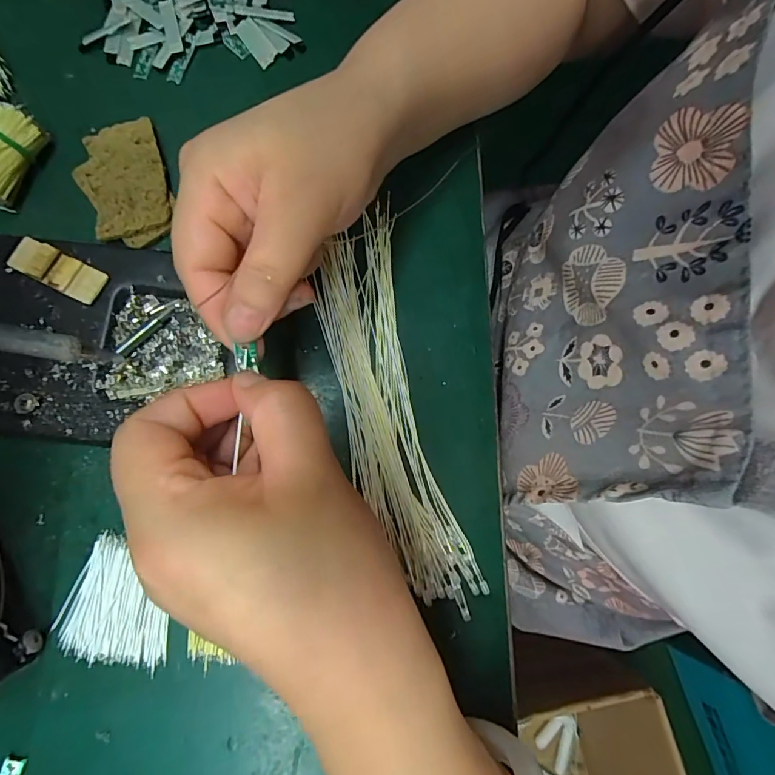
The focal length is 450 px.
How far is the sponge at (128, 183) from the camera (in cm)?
25.1
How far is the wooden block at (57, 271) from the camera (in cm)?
23.1
